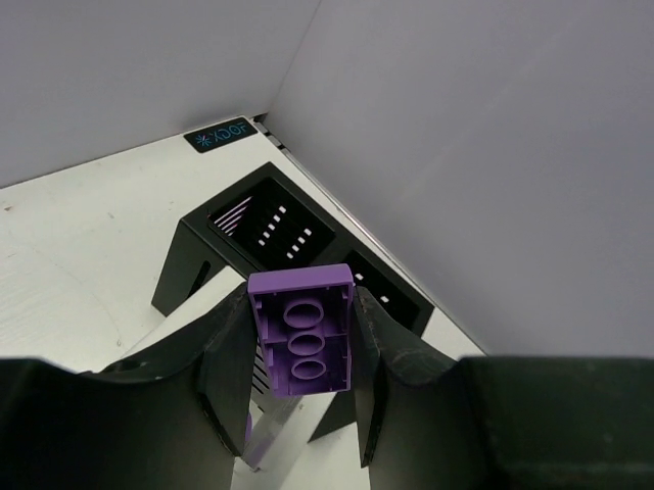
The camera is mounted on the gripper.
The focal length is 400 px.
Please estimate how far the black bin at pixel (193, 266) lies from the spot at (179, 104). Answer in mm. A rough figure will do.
252
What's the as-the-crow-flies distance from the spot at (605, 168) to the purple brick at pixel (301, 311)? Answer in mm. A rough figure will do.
431
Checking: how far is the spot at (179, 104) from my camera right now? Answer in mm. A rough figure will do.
457
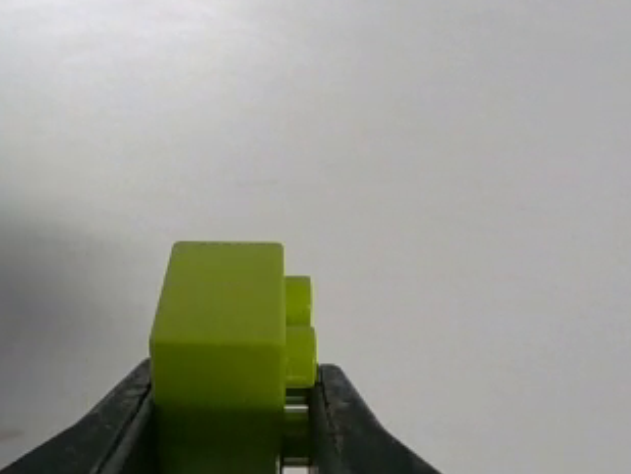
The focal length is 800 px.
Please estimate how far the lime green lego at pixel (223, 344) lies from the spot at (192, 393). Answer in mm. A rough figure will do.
10
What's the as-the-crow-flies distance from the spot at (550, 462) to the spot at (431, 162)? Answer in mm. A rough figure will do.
145
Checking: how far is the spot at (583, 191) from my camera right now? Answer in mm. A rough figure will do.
303
